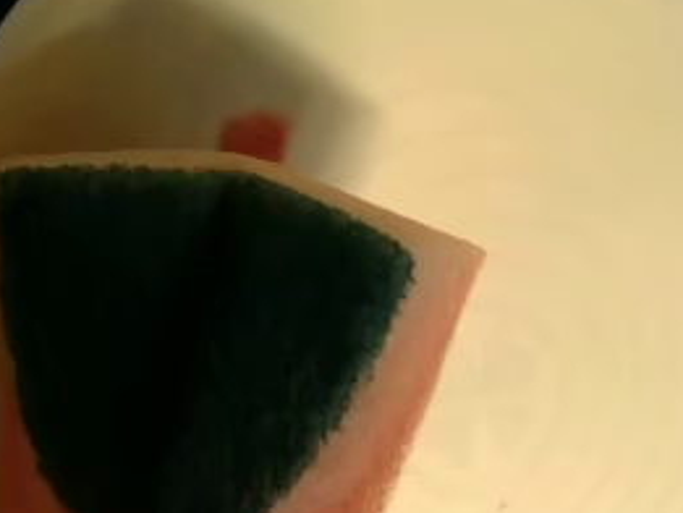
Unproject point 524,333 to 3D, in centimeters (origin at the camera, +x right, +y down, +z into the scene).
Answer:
(2.9, 1.3, 14.8)

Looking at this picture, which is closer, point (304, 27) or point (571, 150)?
point (304, 27)

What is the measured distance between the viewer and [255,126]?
123mm

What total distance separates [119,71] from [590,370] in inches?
3.68

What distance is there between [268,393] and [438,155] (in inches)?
2.22

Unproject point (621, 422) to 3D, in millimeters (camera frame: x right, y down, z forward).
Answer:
(47, 29, 159)

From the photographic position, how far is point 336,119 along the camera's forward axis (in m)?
0.128

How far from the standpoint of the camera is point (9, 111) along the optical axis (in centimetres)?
10.2

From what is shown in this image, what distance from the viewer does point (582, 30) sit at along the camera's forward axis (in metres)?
0.141

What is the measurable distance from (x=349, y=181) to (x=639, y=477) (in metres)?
0.078

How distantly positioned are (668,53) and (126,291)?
99 millimetres

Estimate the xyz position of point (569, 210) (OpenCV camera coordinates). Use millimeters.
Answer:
(35, -7, 147)

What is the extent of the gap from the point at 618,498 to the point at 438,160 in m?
0.071

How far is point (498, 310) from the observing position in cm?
14.5

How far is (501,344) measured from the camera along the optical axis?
0.147m

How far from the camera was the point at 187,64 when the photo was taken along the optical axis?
0.116 m

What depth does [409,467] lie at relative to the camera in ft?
0.474

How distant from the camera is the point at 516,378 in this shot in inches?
5.87
